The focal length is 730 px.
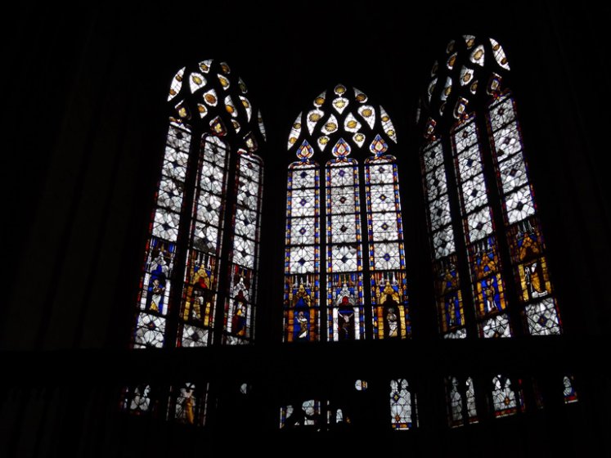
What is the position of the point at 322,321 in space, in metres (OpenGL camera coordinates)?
(0.22, -1.21, -9.49)

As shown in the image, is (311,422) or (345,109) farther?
(345,109)

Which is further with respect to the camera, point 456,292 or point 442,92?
point 442,92

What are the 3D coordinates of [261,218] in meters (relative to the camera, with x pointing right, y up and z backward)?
(-0.64, 0.15, -10.53)

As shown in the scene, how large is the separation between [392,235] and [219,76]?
3.85 metres

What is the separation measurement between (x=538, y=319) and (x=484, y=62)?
13.9ft

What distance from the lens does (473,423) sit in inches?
318

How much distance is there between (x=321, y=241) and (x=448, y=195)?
6.16 feet

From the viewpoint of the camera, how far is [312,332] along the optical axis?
9.45 meters

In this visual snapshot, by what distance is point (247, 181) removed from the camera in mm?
10797

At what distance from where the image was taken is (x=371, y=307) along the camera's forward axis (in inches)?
374

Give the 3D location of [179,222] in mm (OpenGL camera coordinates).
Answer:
(-1675, 92, -9712)

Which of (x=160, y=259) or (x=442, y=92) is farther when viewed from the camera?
(x=442, y=92)

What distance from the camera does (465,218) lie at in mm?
9514

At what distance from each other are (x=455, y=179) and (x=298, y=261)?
95.4 inches

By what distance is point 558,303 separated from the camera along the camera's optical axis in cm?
785

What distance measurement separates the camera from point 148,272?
29.6ft

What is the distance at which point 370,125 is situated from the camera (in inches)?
454

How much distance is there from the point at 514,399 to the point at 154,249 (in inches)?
183

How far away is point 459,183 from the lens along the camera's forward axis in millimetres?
9843

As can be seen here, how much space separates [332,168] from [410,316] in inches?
113
